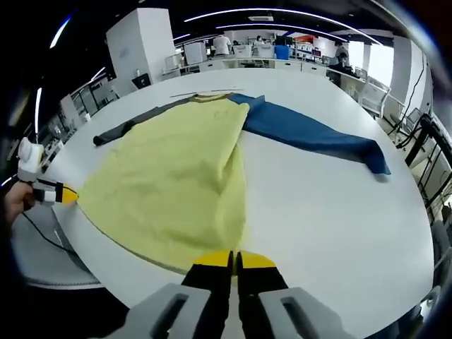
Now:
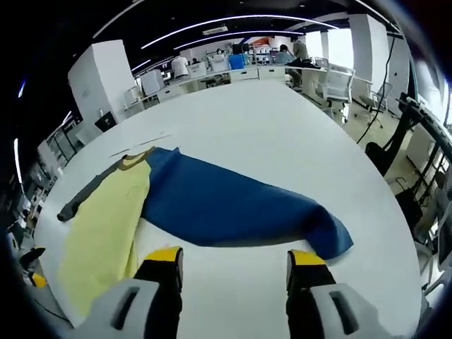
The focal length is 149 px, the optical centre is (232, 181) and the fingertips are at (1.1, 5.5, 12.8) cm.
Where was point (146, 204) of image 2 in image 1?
[246, 122]
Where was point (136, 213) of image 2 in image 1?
[239, 124]
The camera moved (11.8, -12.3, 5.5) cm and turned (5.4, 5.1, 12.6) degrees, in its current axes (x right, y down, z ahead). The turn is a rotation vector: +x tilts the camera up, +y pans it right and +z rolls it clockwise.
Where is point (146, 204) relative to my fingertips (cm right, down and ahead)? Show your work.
Match in image 1: (246, 122)
Lens distortion: too large to triangulate
Estimated depth ≈ 20.9 cm
Right of the camera ≈ -13.8 cm
Down from the camera ≈ 3.7 cm
From the fingertips = (right, down, depth) − fingertips = (-13.8, 3.7, 20.9) − (1.1, 5.5, 12.8) = (-14.9, -1.8, 8.1) cm
Is that point where the fingertips would close? no
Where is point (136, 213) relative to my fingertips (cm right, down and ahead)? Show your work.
Match in image 1: (239, 124)
Lens distortion: too large to triangulate
Estimated depth ≈ 19.1 cm
Right of the camera ≈ -14.8 cm
Down from the camera ≈ 4.9 cm
From the fingertips = (right, down, depth) − fingertips = (-14.8, 4.9, 19.1) − (1.1, 5.5, 12.8) = (-15.9, -0.6, 6.3) cm
Is that point where the fingertips would close? no
